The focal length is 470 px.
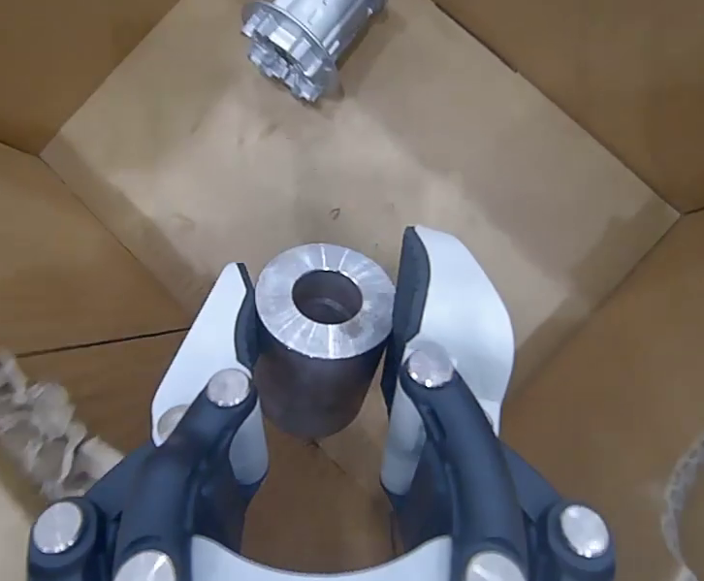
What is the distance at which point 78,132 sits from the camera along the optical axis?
246mm

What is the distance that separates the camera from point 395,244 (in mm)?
245

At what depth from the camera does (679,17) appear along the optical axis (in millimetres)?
158

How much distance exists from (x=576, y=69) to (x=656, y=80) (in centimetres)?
3.6

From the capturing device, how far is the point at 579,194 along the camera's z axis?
237mm

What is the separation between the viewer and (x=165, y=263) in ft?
0.820

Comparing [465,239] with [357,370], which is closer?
[357,370]

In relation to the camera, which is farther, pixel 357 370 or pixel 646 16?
pixel 646 16

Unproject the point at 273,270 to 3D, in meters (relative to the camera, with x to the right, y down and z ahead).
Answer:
(-0.020, -0.004, 0.116)

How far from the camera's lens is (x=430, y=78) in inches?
9.45

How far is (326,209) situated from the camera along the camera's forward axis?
24.7cm

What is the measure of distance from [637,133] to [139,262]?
259mm

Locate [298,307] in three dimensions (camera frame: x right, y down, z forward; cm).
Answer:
(-1.4, 0.6, 12.1)

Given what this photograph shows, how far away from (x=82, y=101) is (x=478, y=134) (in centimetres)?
20.9

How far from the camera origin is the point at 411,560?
6.6 cm

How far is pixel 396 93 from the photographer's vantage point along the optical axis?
0.793 feet

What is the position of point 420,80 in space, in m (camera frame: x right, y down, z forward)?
(0.036, -0.109, 0.241)

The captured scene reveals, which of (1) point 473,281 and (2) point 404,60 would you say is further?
(2) point 404,60

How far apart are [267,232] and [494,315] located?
0.570 ft

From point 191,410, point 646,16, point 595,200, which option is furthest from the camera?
point 595,200

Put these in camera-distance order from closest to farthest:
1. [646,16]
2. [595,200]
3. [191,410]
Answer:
[191,410], [646,16], [595,200]

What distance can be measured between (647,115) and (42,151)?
0.305 metres

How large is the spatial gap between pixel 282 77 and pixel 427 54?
3.19 inches
